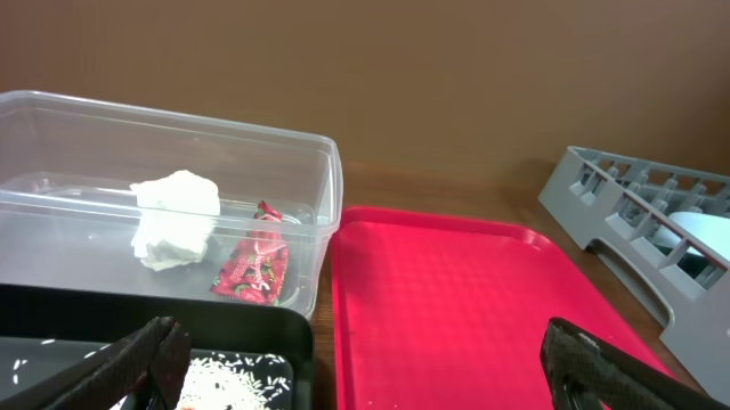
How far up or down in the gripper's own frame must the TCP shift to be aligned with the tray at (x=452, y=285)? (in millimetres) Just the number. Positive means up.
-176
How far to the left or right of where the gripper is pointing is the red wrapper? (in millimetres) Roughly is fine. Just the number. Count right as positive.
-101
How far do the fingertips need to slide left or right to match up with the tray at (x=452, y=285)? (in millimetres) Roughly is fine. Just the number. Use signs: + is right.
92
